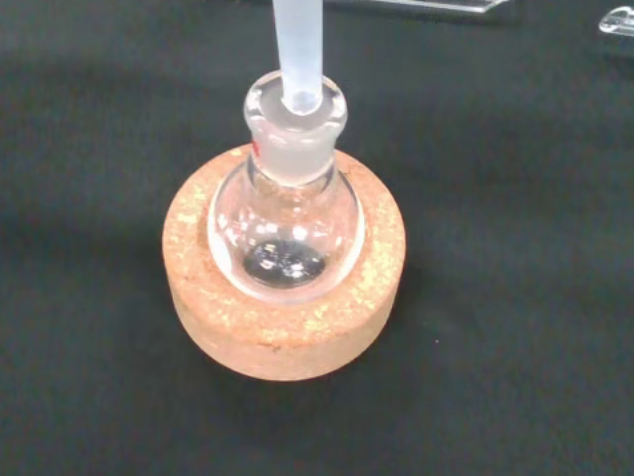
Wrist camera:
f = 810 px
distance camera point x=27, y=434
Give it in millimeters.
251 mm.
distance camera point x=116, y=305
Give it in millimeters.
275 mm.
distance camera point x=334, y=411
Give it in millimeters.
261 mm.
distance camera point x=101, y=407
Give it in millimeters.
257 mm.
distance camera point x=419, y=218
Give it in millimeters.
301 mm.
distance camera point x=229, y=165
Give it in millimeters.
270 mm.
the depth at point x=222, y=254 (millimeters)?
251 mm.
